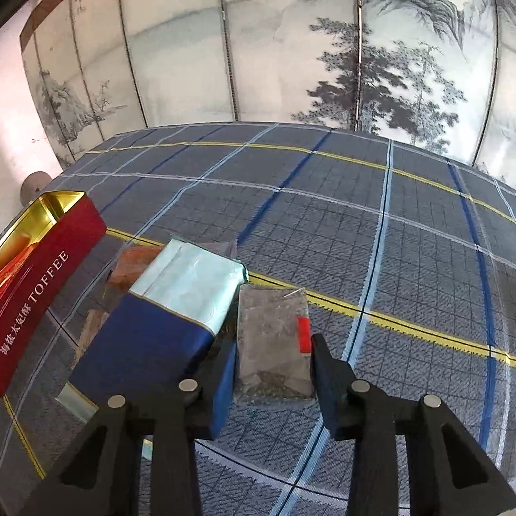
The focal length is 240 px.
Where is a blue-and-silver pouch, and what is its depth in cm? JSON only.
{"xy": [167, 318], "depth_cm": 10.5}
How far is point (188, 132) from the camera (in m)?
0.403
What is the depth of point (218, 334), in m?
0.113
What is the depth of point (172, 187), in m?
0.256
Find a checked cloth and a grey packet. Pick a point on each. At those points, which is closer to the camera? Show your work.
Checked cloth: pixel (417, 246), depth ≈ 17.5 cm
Grey packet: pixel (272, 341), depth ≈ 10.6 cm
Compare the depths: 10.6 < 17.5
Answer: grey packet
